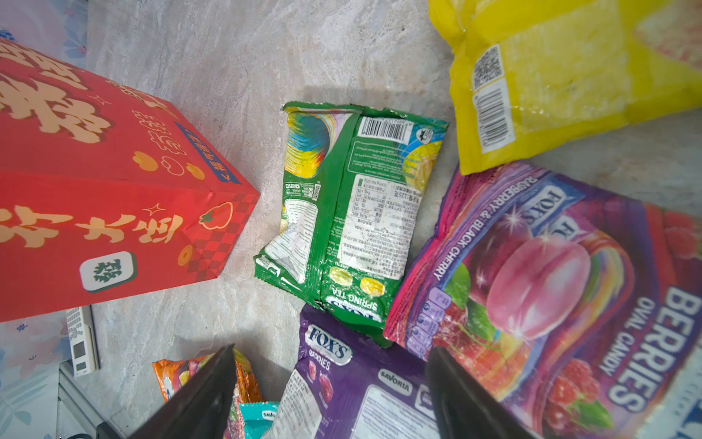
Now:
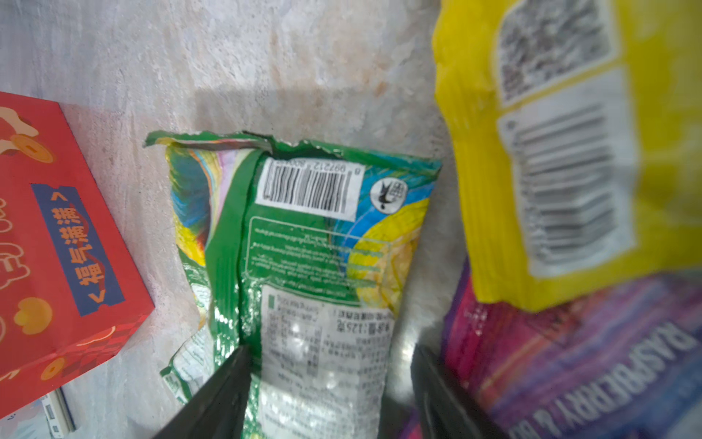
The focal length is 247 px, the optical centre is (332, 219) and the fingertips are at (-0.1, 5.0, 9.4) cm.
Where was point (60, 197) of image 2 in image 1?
[189, 132]
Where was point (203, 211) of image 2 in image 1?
[324, 140]
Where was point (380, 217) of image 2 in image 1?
[419, 144]
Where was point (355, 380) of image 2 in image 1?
[399, 223]
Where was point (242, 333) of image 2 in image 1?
[337, 204]
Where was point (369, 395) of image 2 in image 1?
[405, 234]
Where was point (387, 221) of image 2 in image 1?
[422, 147]
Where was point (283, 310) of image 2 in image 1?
[366, 186]
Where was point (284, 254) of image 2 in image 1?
[371, 158]
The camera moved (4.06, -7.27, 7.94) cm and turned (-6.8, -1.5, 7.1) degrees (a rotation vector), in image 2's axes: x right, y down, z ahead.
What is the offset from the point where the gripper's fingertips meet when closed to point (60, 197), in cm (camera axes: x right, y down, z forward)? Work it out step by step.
Same point in image 1: (189, 132)
Lens distortion: small
Corrected for the turn = (189, 132) rotated by (6.8, 1.5, -7.1) degrees = (179, 118)
Disparity in x = 179 - 60 = 119 px
Pixels from centre = 179 - 332 = -153 px
Depth = (focal length · move right - pixels from centre · move ahead) / disparity = (247 · 4.06 - (-153) · 7.94) / 119 = (1002.82 - (-1214.82)) / 119 = 2217.64 / 119 = 18.6 cm
Right of the camera = (x - centre x) · depth / focal length = (60 - 332) · 18.6 / 247 = -20.5 cm
Down from the camera = (y - centre y) · depth / focal length = (197 - 219) · 18.6 / 247 = -1.7 cm
Offset = (right, down, depth) - fingertips = (-20.5, -1.7, 18.6) - (-0.1, 5.0, 9.4) = (-20.4, -6.7, 9.2) cm
Between the fingers? no
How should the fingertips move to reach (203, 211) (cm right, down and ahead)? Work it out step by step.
Same point in image 1: (324, 140)
Lens distortion: small
Corrected for the turn = (324, 140) rotated by (6.8, 1.5, -7.1) degrees = (318, 108)
Disparity in x = 318 - 203 = 115 px
Pixels from centre = 318 - 332 = -14 px
Depth = (focal length · move right - pixels from centre · move ahead) / disparity = (247 · 4.06 - (-14) · 7.94) / 115 = (1002.82 - (-111.16)) / 115 = 1113.98 / 115 = 9.7 cm
Right of the camera = (x - centre x) · depth / focal length = (203 - 332) · 9.7 / 247 = -5.1 cm
Down from the camera = (y - centre y) · depth / focal length = (211 - 219) · 9.7 / 247 = -0.3 cm
Offset = (right, down, depth) - fingertips = (-5.1, -0.3, 9.7) - (-0.1, 5.0, 9.4) = (-5.0, -5.3, 0.3) cm
Between the fingers? no
